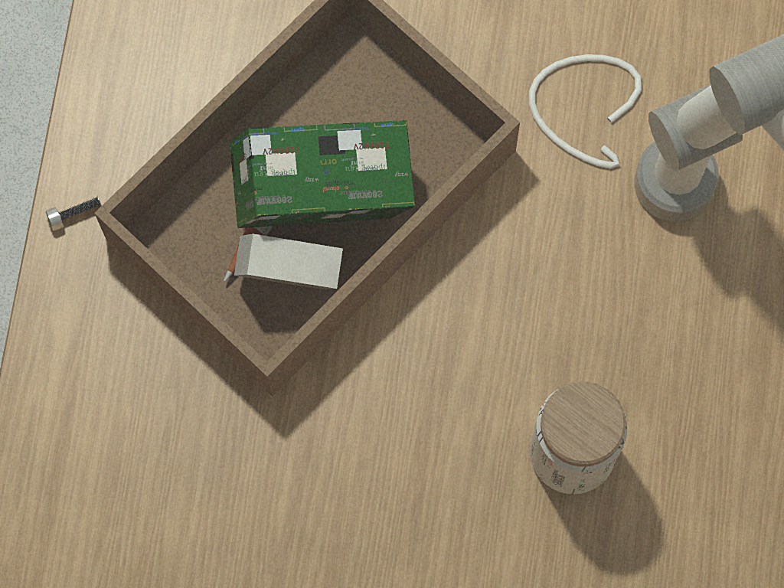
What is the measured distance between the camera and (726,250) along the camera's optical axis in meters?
1.951

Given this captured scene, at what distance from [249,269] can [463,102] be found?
0.792ft

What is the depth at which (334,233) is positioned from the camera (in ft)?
6.409

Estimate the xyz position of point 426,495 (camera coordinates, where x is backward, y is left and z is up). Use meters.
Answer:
(-1.897, -0.028, -0.167)

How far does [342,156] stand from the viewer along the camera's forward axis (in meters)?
1.874

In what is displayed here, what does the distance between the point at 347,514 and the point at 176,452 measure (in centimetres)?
15.3

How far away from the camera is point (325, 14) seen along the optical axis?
6.409 ft

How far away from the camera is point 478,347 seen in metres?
1.930

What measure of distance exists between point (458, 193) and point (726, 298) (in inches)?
9.65

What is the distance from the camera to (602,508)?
6.213 ft

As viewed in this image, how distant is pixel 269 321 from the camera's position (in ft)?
6.344

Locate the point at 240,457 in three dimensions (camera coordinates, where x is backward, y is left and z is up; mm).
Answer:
(-1906, 126, -136)

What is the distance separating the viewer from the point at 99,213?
74.17 inches

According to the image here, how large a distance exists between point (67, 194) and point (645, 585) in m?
0.593

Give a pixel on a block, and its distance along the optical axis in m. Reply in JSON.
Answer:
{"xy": [288, 261], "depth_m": 1.879}

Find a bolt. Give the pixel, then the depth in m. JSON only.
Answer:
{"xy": [70, 212], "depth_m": 1.950}
